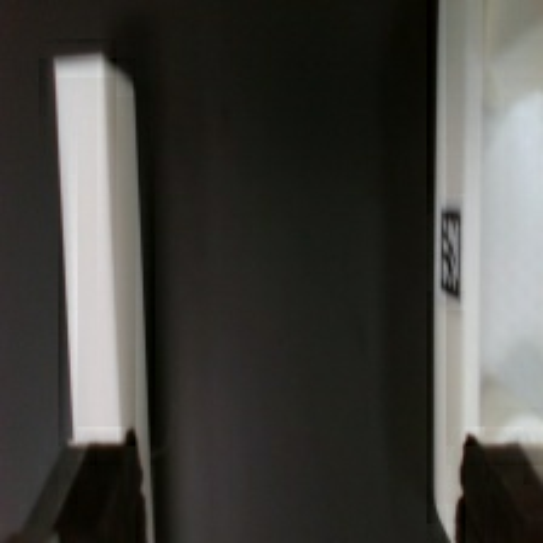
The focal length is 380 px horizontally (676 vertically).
> How far away from the viewer does the dark table located at 292,243 sit?
18.4 centimetres
> The spot at 367,408 — depth?
18.6 centimetres
> Depth to the tagged white bar located at 498,219, please.
17.8 centimetres
> The spot at 345,216 vs the plain white bar located at 98,243: how much deeper into the scene is the first?
2.7 centimetres
